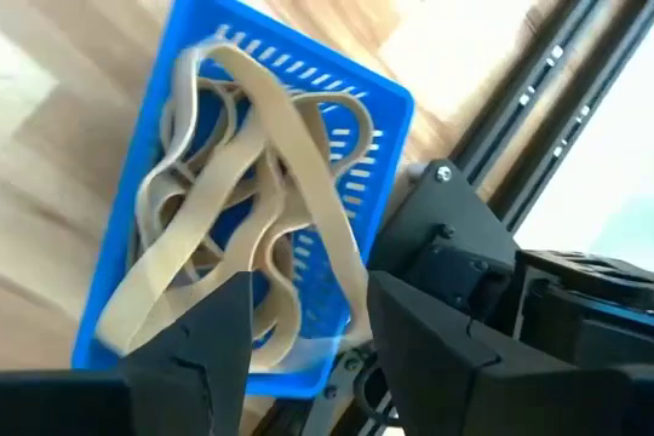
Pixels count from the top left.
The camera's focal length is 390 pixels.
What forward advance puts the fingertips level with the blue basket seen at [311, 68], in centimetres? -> 8.4 cm
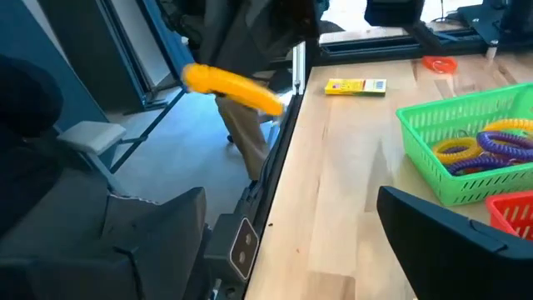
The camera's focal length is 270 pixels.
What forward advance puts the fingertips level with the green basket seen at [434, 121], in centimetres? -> 21.0 cm
